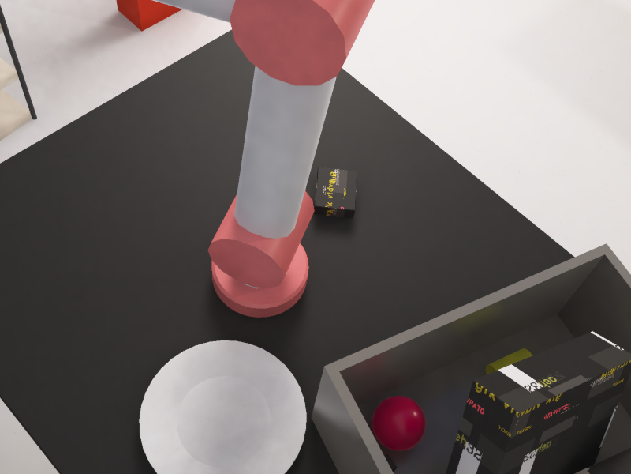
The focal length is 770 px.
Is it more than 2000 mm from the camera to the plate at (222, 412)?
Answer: no
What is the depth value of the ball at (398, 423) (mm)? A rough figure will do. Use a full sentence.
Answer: The camera sees the ball at (398, 423) at a depth of 928 mm.
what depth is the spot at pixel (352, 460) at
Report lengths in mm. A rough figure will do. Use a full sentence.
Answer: The range from the camera to the spot at pixel (352, 460) is 875 mm.
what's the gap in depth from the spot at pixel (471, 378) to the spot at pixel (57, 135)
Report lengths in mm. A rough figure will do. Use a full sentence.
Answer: The spot at pixel (57, 135) sits deeper in the scene than the spot at pixel (471, 378), by 157 mm.
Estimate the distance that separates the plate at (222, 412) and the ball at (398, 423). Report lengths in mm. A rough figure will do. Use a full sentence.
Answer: The plate at (222, 412) and the ball at (398, 423) sit about 224 mm from each other.
